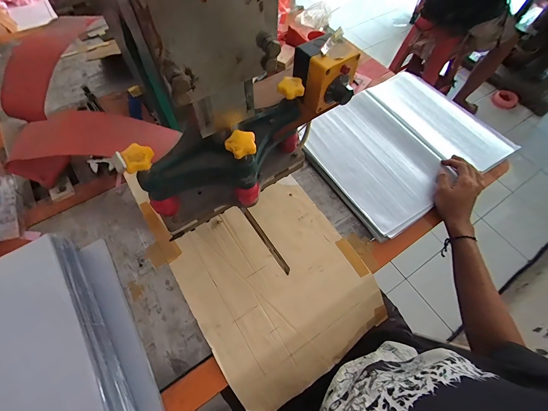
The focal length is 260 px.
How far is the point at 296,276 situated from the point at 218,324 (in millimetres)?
156

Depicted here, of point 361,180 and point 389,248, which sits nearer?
point 389,248

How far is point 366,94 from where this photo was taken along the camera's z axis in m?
0.667

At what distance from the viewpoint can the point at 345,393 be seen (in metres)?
0.359

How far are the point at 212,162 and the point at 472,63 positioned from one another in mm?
2293

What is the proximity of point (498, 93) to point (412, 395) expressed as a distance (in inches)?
81.84

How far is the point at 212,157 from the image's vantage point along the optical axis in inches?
14.08

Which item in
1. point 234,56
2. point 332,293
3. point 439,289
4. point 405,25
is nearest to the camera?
point 234,56

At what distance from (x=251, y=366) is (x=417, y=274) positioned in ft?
3.383

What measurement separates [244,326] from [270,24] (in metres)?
0.423

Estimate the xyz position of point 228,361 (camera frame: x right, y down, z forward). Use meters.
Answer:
(-0.073, 0.249, 0.421)

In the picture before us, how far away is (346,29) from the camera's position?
2.242 meters

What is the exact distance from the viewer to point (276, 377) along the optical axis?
434mm

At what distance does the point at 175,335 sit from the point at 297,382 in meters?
0.221

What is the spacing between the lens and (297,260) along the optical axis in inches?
19.68

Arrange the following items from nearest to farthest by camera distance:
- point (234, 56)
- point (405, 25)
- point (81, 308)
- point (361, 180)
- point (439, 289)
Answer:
point (234, 56), point (81, 308), point (361, 180), point (439, 289), point (405, 25)

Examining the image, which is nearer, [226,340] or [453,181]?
[226,340]

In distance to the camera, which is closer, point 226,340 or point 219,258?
point 226,340

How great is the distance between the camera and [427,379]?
285 mm

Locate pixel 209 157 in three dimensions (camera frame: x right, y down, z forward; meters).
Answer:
(-0.087, -0.064, 0.358)

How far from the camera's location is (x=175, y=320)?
17.66 inches

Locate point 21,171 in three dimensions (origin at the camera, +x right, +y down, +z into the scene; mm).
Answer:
(-466, -62, 488)

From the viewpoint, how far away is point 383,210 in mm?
521
